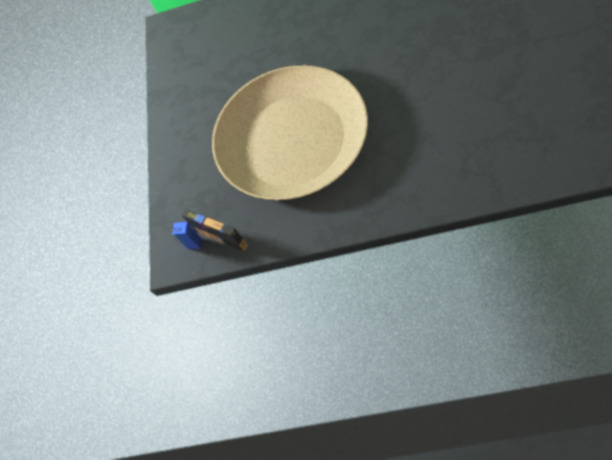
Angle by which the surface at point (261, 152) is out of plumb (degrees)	90
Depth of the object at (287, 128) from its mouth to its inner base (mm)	32
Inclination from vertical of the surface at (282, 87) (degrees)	58
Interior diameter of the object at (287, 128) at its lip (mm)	253
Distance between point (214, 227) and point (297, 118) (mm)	255
